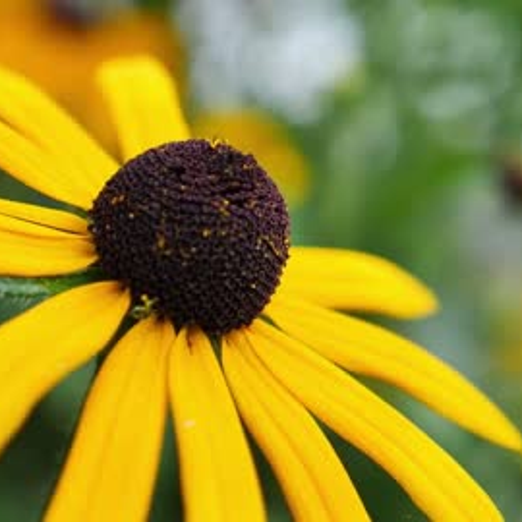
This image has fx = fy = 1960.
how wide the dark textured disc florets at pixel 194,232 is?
around 16 mm

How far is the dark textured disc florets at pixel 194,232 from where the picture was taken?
around 159 mm

